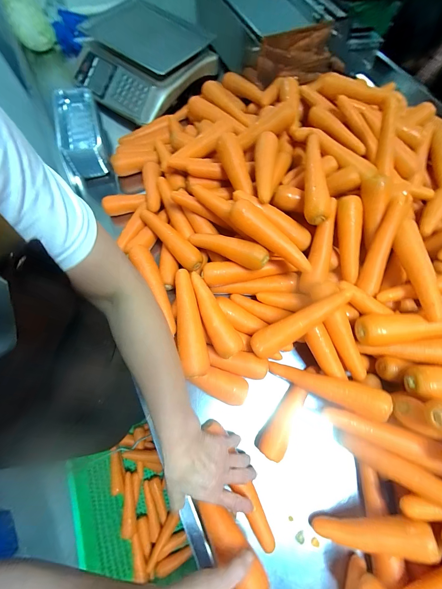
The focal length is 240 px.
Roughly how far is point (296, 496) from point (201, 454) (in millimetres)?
218

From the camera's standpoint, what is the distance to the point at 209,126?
59.4cm

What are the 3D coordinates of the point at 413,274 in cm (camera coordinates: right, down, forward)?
(32.3, -3.4, 39.6)

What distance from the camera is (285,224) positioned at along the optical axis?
1.534 feet

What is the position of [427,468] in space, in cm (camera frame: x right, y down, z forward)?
(28.6, 24.1, 32.9)

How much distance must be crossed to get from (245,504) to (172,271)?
1.312 feet

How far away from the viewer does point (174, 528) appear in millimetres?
958

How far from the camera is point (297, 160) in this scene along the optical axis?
23.13 inches

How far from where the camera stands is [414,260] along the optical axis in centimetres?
39.4

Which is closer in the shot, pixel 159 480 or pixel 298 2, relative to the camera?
pixel 298 2

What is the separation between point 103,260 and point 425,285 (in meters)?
0.475

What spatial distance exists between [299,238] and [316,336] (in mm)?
195

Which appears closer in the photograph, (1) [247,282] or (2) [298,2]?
(1) [247,282]

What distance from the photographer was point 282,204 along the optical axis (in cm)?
49.2

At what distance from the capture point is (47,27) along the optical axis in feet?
2.494

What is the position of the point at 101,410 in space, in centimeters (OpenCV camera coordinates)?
(-34.3, 33.5, 70.1)

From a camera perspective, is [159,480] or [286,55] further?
[159,480]

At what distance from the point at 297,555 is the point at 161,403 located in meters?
0.319

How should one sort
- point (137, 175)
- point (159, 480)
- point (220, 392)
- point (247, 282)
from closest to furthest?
point (220, 392), point (247, 282), point (137, 175), point (159, 480)

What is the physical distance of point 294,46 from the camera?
68.9 centimetres

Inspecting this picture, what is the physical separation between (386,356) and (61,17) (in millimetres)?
1338

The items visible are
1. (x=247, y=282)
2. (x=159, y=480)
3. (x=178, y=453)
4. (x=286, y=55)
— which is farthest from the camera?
(x=159, y=480)

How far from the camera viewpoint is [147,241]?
0.559 metres
